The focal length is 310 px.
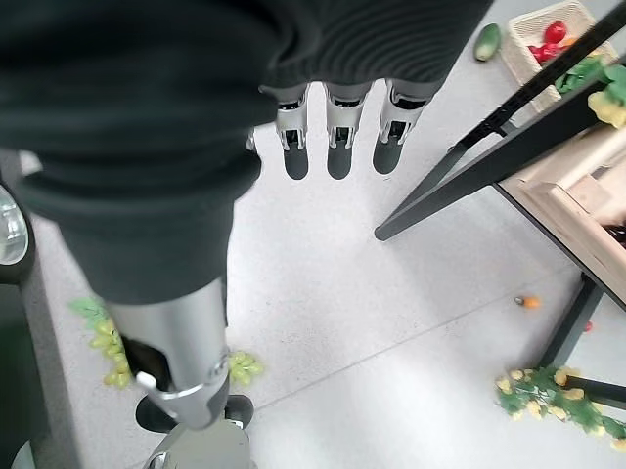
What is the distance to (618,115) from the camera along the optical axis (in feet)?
0.678

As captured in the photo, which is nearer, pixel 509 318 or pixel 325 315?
pixel 325 315

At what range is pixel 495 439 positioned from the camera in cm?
61.1

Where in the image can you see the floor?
(392, 322)

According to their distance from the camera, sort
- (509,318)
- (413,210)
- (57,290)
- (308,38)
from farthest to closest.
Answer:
(509,318) → (57,290) → (413,210) → (308,38)

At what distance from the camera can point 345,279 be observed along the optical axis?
0.649m

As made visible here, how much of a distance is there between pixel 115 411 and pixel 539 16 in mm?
1262

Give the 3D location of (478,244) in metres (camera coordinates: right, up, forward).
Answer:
(0.420, 0.012, 0.716)

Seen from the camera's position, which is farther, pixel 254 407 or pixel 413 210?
pixel 254 407

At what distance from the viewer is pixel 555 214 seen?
262mm

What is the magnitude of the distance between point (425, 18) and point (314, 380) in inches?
23.80

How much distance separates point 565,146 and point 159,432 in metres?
0.644

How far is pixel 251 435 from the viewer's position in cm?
54.9

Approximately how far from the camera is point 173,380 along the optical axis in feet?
0.257

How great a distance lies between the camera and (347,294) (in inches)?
25.26

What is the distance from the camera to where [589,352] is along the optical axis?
682 millimetres

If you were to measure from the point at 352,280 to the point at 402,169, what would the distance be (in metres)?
0.302

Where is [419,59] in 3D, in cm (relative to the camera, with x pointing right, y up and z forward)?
(3.0, 4.8, 7.7)
